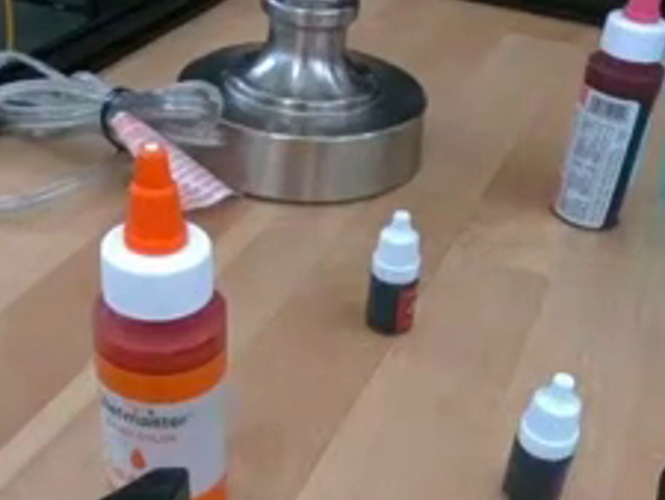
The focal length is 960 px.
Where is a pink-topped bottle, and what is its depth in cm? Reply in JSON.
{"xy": [628, 60], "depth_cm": 40.6}
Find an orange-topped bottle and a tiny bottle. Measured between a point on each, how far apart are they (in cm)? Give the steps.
Orange-topped bottle: at (164, 306), depth ≈ 23.3 cm
Tiny bottle: at (400, 244), depth ≈ 35.8 cm
Gap across the image ≈ 7.1 cm
Depth gap = 35.8 - 23.3 = 12.5 cm
Total distance = sqrt(gap across the image^2 + depth gap^2) = sqrt(7.1^2 + 12.5^2) = 14.4 cm
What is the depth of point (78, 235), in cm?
41.9
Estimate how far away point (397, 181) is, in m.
0.476
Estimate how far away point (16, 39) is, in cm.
298.0
